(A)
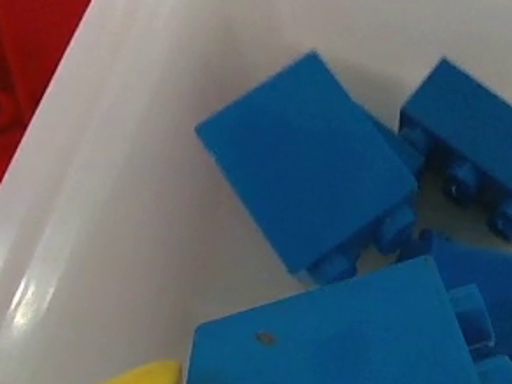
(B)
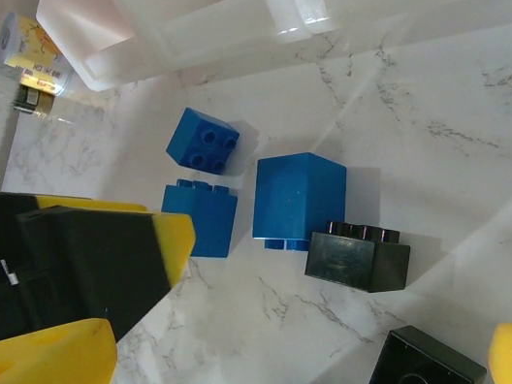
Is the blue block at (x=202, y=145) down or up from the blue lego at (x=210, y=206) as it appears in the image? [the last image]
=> Up.
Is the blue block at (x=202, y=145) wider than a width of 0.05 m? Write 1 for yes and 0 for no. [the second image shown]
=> 0
